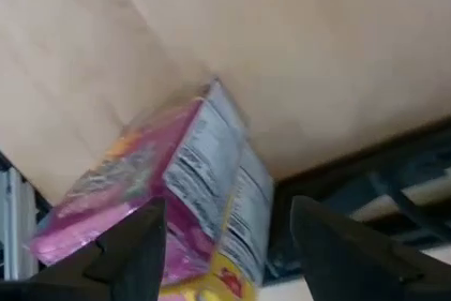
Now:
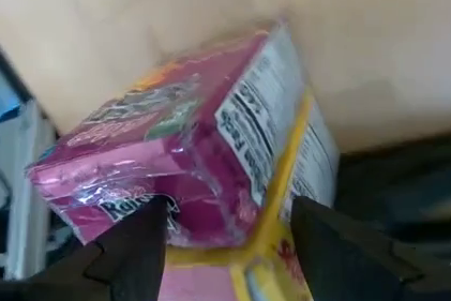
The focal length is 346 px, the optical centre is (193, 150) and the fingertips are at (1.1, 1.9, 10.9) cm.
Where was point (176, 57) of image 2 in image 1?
[133, 126]
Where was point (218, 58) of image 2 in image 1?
[166, 126]
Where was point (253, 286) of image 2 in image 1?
out of view
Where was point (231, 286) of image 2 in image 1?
out of view
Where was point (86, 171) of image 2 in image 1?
[76, 237]
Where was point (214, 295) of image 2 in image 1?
out of view
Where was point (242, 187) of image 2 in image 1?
[194, 226]
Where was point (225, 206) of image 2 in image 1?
[182, 244]
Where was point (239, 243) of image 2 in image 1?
[190, 275]
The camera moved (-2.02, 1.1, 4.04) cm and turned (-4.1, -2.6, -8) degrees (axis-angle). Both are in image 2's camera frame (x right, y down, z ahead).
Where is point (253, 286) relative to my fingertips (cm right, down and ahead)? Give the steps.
Same point in image 1: out of view, so can't triangulate
Estimated depth ≈ 10.0 cm
Right of the camera = (x − centre x) × depth ÷ focal length = (253 − 193) × 10.0 ÷ 346 = 1.7 cm
Down from the camera = (y − centre y) × depth ÷ focal length = (286 − 150) × 10.0 ÷ 346 = 3.9 cm
Offset = (right, down, depth) − fingertips = (1.7, 3.9, 10.0) − (1.1, 1.9, 10.9) = (0.6, 2.0, -0.9) cm
Would the fingertips close on that exact spot? maybe
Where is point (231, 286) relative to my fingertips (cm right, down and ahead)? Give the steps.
Same point in image 1: out of view, so can't triangulate
Estimated depth ≈ 10.2 cm
Right of the camera = (x − centre x) × depth ÷ focal length = (231 − 193) × 10.2 ÷ 346 = 1.1 cm
Down from the camera = (y − centre y) × depth ÷ focal length = (286 − 150) × 10.2 ÷ 346 = 4.0 cm
Offset = (right, down, depth) − fingertips = (1.1, 4.0, 10.2) − (1.1, 1.9, 10.9) = (0.0, 2.1, -0.7) cm
Would the fingertips close on that exact spot? maybe
